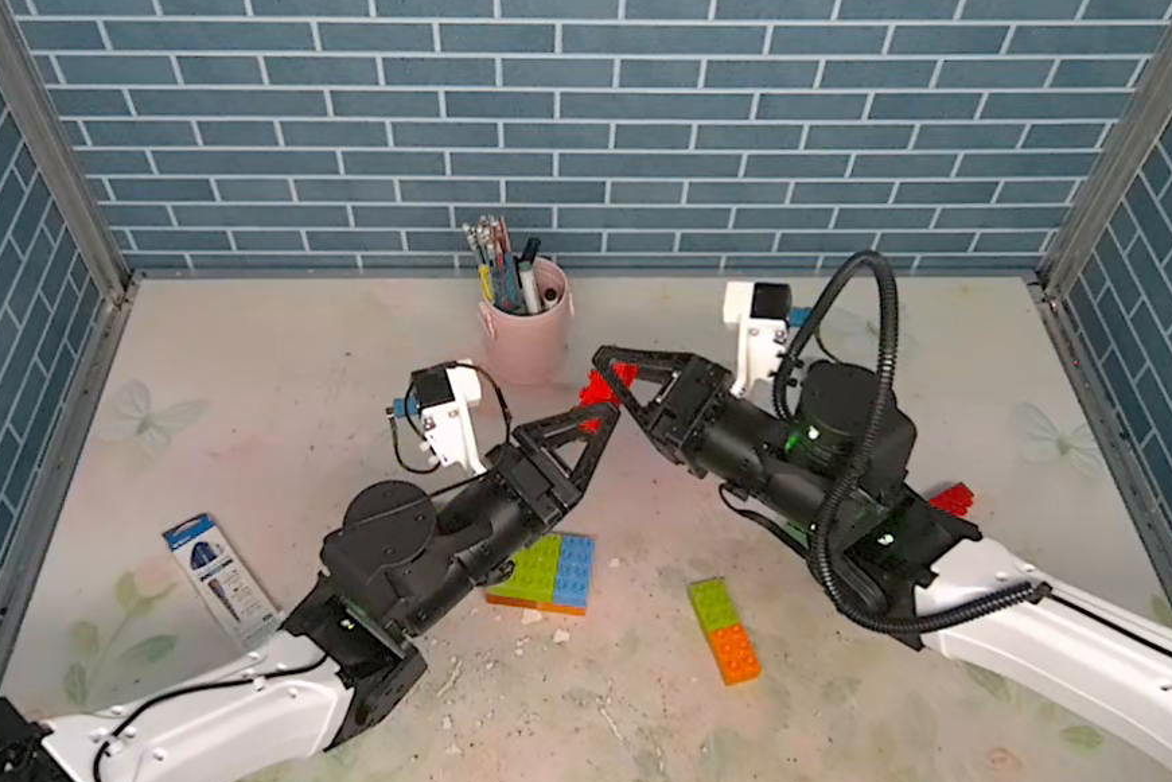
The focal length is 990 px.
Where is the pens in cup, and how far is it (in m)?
(505, 277), 1.036 m
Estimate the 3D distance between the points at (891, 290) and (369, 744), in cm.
60.2
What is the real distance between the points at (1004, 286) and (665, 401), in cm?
75.1
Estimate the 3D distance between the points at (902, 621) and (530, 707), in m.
0.404
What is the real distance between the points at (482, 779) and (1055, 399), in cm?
75.9
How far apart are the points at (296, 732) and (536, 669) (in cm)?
37.4
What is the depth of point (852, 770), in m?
0.863
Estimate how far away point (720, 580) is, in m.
0.966
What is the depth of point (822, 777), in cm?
85.5
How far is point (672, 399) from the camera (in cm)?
68.7
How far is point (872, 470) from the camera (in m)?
0.575
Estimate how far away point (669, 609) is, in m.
0.956
